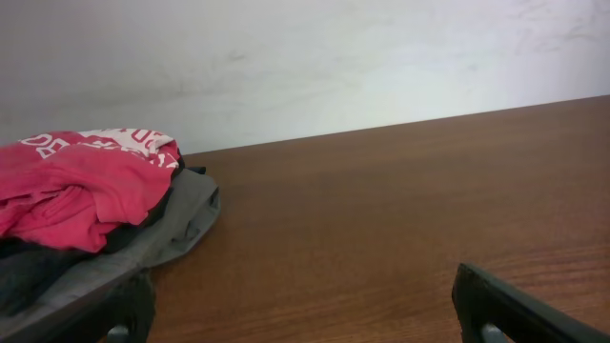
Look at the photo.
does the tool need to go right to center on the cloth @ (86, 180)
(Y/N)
N
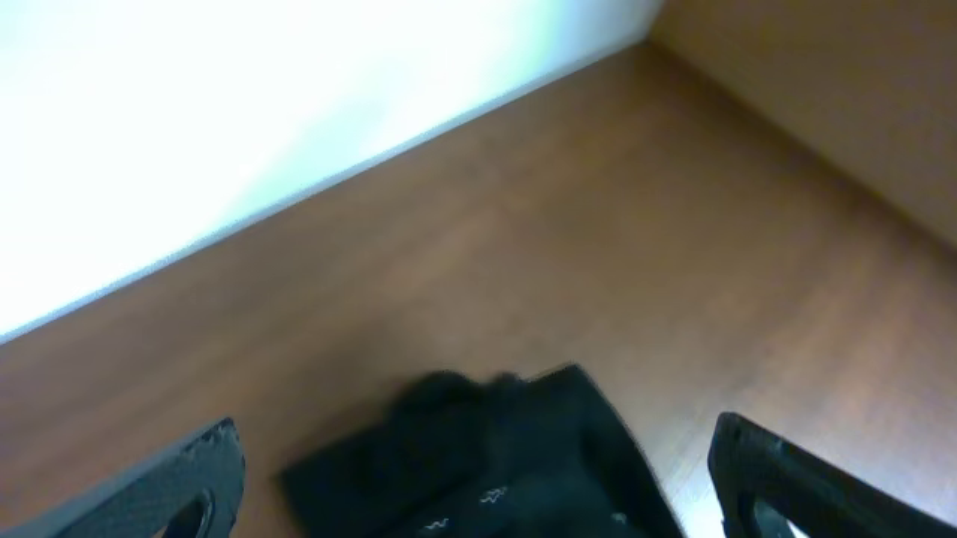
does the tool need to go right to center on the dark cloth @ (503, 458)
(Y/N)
Y
